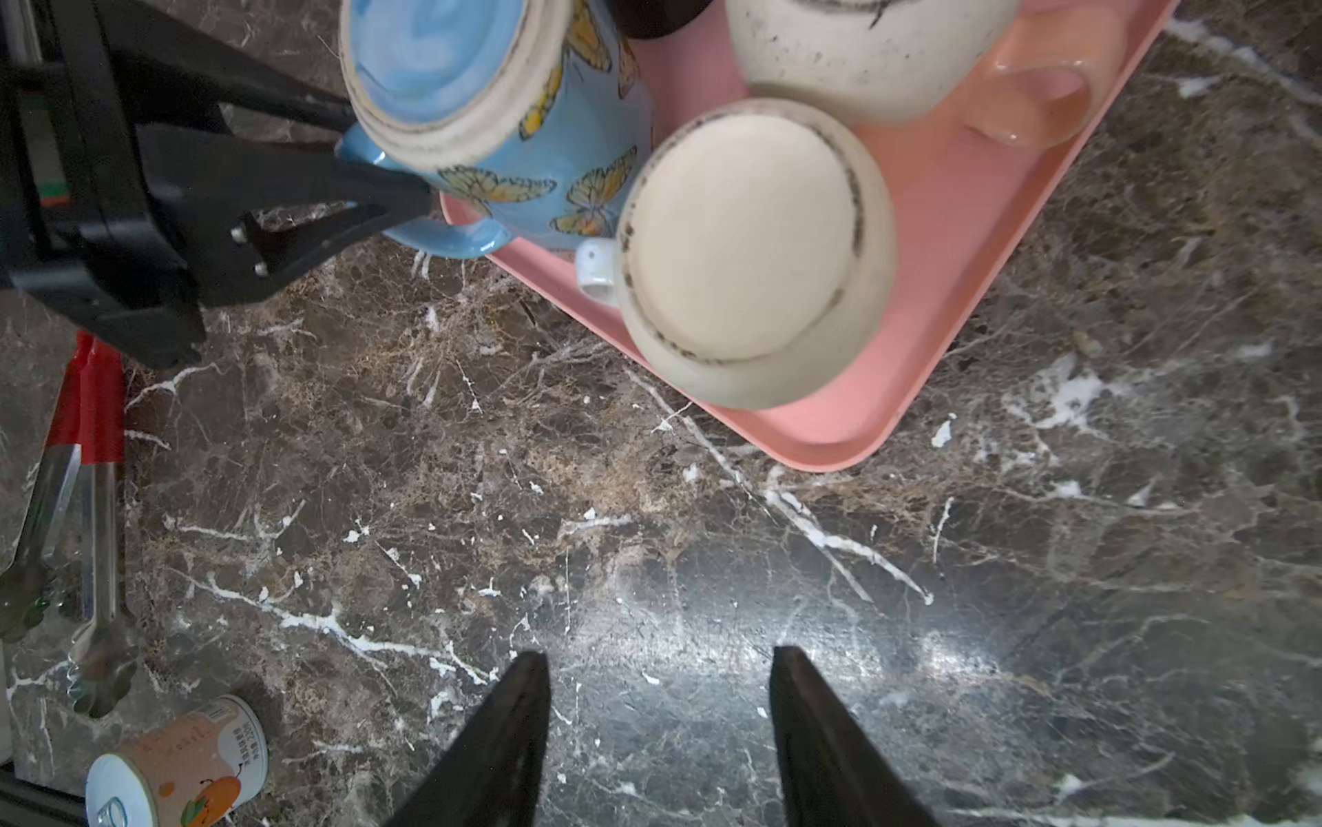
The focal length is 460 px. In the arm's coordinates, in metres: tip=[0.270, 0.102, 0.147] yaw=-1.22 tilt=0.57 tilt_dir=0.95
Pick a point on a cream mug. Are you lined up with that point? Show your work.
Cream mug: at (751, 243)
Going straight down, the gripper lands at: (752, 520)
Gap right in the image ≈ 0.014 m
Gap up in the image ≈ 0.093 m
Image right, in the arm's axes = (cos(yaw), sin(yaw)) = (cos(-1.22), sin(-1.22)) = (0.344, -0.939)
Image up, in the arm's axes = (-sin(yaw), cos(yaw)) = (0.939, 0.344)
Move = gap right × image right + gap up × image up = 0.014 × (0.344, -0.939) + 0.093 × (0.939, 0.344) = (0.092, 0.019) m
New position = tip + move = (0.270, 0.102) + (0.092, 0.019) = (0.362, 0.121) m
Distance to move = √(0.092² + 0.019²) = 0.094 m
Lined up (within 0.02 m)? 0.094 ≥ 0.02, so no
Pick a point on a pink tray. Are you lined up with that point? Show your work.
Pink tray: at (951, 236)
Going straight down, the gripper lands at: (752, 520)
Gap right in the image ≈ 0.083 m
Gap up in the image ≈ 0.119 m
Image right, in the arm's axes = (cos(yaw), sin(yaw)) = (cos(-1.22), sin(-1.22)) = (0.344, -0.939)
Image up, in the arm's axes = (-sin(yaw), cos(yaw)) = (0.939, 0.344)
Move = gap right × image right + gap up × image up = 0.083 × (0.344, -0.939) + 0.119 × (0.939, 0.344) = (0.140, -0.037) m
New position = tip + move = (0.270, 0.102) + (0.140, -0.037) = (0.410, 0.065) m
Distance to move = √(0.140² + (-0.037)²) = 0.145 m
Lined up (within 0.02 m)? 0.145 ≥ 0.02, so no
